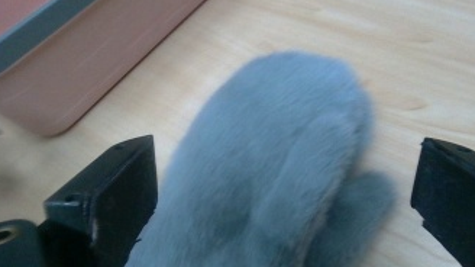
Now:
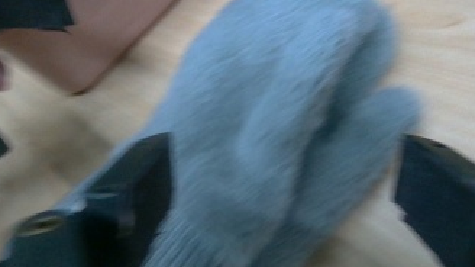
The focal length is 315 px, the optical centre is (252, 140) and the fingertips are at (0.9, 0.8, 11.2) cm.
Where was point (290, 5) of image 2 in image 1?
[291, 96]
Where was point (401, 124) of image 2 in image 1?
[383, 208]
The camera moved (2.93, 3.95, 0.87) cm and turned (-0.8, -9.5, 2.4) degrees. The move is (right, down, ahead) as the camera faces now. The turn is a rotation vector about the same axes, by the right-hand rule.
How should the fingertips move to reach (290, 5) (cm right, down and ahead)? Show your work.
Same point in image 1: (291, 96)
Lens distortion: small
Corrected for the turn = (291, 96) rotated by (0.8, 9.5, -2.4) degrees = (344, 87)
Shift in y = 87 - 5 = 82 px
Pixels from centre = 87 - 140 = -53 px
Depth = (focal length · move down - pixels from centre · move ahead) / shift = (315 · 3.95 - (-53) · 0.87) / 82 = (1244.25 - (-46.11)) / 82 = 1290.36 / 82 = 15.7 cm
Right of the camera = (x - centre x) · depth / focal length = (290 - 252) · 15.7 / 315 = 1.9 cm
Down from the camera = (y - centre y) · depth / focal length = (5 - 140) · 15.7 / 315 = -6.7 cm
From the fingertips = (right, down, depth) - fingertips = (1.9, -6.7, 15.7) - (0.9, 0.8, 11.2) = (1.0, -7.5, 4.5) cm
Is that point where the fingertips would close? no
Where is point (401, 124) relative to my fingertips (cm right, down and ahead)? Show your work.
Same point in image 1: (383, 208)
Lens distortion: small
Corrected for the turn = (383, 208) rotated by (0.8, 9.5, -2.4) degrees = (452, 202)
Shift in y = 202 - 124 = 78 px
Pixels from centre = 202 - 140 = 62 px
Depth = (focal length · move down - pixels from centre · move ahead) / shift = (315 · 3.95 - 62 · 0.87) / 78 = (1244.25 - 53.94) / 78 = 1190.31 / 78 = 15.3 cm
Right of the camera = (x - centre x) · depth / focal length = (401 - 252) · 15.3 / 315 = 7.2 cm
Down from the camera = (y - centre y) · depth / focal length = (124 - 140) · 15.3 / 315 = -0.8 cm
From the fingertips = (right, down, depth) - fingertips = (7.2, -0.8, 15.3) - (0.9, 0.8, 11.2) = (6.3, -1.6, 4.1) cm
Is that point where the fingertips would close? no
